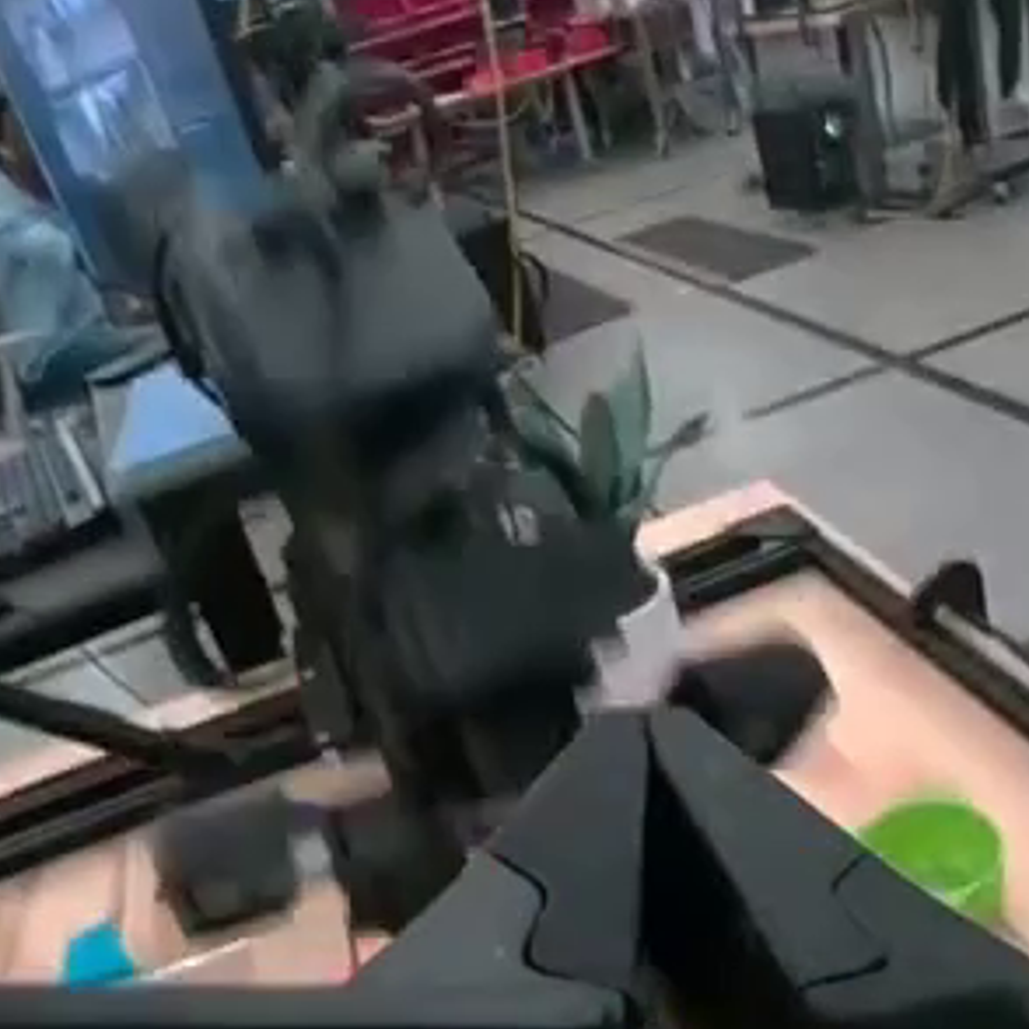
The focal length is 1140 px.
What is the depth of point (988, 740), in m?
0.717
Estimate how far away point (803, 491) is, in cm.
333.5
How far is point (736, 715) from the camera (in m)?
0.322
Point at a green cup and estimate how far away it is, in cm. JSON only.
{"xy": [932, 838], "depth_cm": 61.2}
